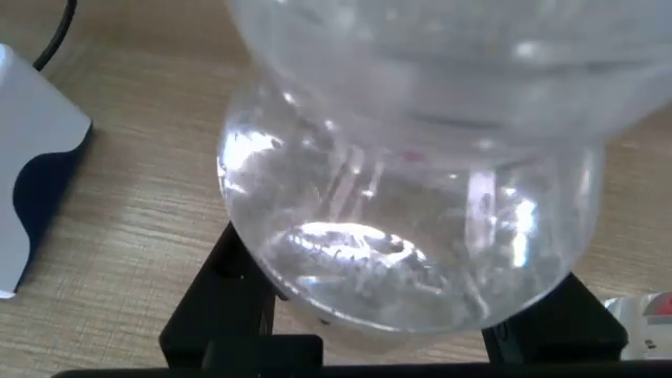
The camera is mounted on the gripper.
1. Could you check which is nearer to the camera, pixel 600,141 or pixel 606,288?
pixel 606,288
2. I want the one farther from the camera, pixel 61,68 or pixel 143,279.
pixel 61,68
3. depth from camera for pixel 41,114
~6.9 inches
